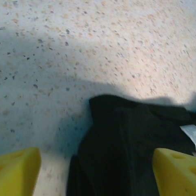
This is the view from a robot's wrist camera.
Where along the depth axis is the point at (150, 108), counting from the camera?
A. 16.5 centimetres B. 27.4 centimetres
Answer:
A
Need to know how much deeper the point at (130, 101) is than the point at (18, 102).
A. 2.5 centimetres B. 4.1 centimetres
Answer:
B
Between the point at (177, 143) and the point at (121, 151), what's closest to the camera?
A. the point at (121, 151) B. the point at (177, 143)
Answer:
A
